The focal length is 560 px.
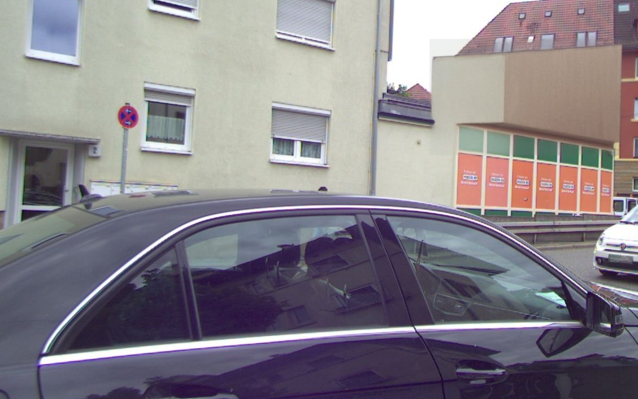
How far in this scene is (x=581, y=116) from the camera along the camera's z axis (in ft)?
153

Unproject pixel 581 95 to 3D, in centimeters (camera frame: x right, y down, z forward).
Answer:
(2300, -869, 4670)

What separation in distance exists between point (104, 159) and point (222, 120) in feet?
8.73

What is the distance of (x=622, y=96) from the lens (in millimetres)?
45347

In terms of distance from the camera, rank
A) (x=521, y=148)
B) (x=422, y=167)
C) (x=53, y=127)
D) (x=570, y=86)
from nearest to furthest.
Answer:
(x=53, y=127) → (x=422, y=167) → (x=521, y=148) → (x=570, y=86)

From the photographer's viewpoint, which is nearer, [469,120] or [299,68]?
[299,68]

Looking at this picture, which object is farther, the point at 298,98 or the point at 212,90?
the point at 298,98

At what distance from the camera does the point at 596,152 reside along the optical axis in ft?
64.6

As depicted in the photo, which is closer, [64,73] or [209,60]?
[64,73]

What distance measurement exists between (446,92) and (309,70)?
40.4m

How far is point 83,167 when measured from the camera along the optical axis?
11.7 metres

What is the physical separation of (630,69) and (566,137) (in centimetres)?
3306

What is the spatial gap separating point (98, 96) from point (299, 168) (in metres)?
4.77

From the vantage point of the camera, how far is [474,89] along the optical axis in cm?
5081

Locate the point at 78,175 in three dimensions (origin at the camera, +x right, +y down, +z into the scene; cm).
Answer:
(-482, -46, 1168)

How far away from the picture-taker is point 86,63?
11666 millimetres

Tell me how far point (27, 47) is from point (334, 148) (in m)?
7.02

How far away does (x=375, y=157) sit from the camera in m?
15.1

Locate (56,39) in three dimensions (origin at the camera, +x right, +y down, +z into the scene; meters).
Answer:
(-7.11, -4.21, 15.78)

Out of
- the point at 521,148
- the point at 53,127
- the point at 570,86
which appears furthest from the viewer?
the point at 570,86

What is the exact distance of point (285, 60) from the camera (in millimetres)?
13795

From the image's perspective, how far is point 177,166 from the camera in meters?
12.6

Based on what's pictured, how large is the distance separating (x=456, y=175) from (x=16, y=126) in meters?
11.3
